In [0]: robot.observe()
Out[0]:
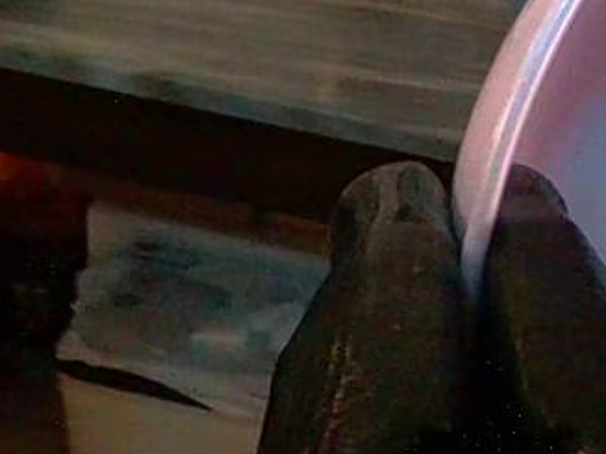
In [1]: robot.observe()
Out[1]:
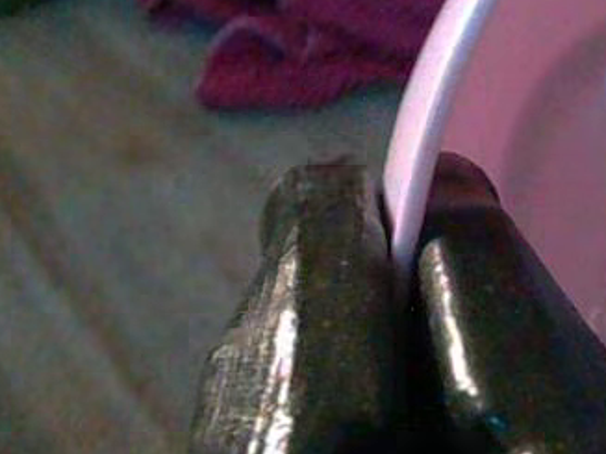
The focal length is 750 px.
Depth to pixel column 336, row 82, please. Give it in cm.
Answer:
22.2 cm
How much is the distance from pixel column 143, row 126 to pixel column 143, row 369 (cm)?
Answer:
8.2 cm
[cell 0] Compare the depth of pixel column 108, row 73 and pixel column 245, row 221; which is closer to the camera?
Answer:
pixel column 108, row 73
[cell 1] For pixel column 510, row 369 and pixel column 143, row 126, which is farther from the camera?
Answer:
pixel column 143, row 126
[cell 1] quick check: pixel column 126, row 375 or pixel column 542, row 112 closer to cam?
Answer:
pixel column 542, row 112
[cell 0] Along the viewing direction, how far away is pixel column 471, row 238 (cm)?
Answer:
7.6 cm
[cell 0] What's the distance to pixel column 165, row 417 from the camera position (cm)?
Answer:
93.1 cm
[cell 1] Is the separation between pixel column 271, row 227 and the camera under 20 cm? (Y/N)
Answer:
Y
